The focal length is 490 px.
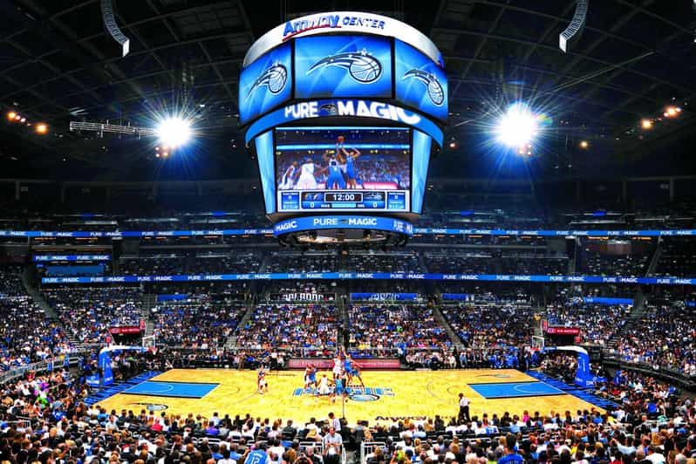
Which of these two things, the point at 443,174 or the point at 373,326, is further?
the point at 443,174

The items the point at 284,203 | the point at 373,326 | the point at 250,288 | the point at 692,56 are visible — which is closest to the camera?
the point at 284,203

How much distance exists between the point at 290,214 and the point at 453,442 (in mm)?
7859

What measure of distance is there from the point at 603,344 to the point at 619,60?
21201 mm

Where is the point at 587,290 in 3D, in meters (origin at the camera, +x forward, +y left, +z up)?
(48.78, -23.86, -5.87)

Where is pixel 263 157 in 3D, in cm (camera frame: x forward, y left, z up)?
(1583, 272, 241)

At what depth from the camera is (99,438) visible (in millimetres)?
13195

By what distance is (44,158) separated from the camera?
4691 centimetres

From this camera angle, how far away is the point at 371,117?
13.9 meters

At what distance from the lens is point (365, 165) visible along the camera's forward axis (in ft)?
49.3

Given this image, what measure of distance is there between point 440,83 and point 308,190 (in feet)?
17.7

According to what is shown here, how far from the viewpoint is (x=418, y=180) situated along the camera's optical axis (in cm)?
1571

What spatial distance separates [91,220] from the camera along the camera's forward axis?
52.2 meters

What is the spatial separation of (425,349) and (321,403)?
14.5 metres

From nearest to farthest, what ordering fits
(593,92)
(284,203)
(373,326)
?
(284,203) < (593,92) < (373,326)

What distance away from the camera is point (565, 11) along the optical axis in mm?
22000

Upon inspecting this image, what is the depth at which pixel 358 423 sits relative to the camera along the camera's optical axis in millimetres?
16234

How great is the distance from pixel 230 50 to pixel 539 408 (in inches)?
941

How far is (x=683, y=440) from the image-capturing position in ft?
40.7

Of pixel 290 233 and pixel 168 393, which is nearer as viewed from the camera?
pixel 290 233

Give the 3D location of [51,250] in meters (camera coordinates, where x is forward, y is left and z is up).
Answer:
(51.41, 31.18, -1.97)

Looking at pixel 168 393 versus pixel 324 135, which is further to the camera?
pixel 168 393

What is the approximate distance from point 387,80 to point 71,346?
33.4 m
